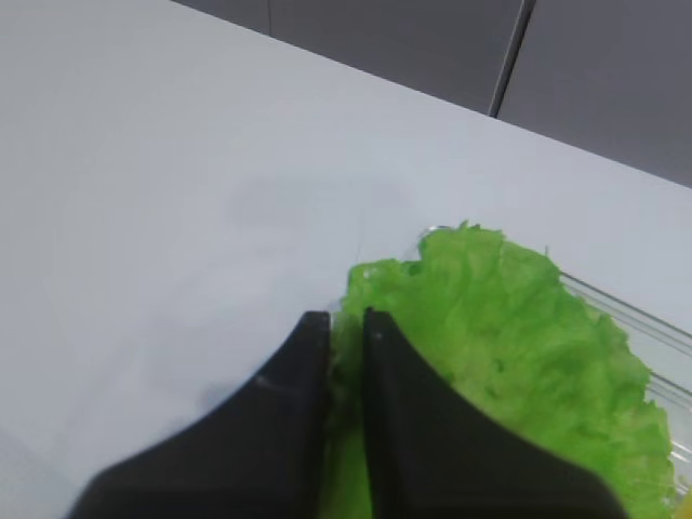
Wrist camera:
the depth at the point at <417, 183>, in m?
Approximately 0.299m.

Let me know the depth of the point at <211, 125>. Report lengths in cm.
Approximately 32.0cm.

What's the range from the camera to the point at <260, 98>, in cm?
Approximately 34.1cm.

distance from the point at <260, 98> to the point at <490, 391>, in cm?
Approximately 25.2cm.

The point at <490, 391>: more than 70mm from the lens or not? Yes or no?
Yes.

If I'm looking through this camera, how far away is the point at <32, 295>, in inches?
Approximately 9.3in.

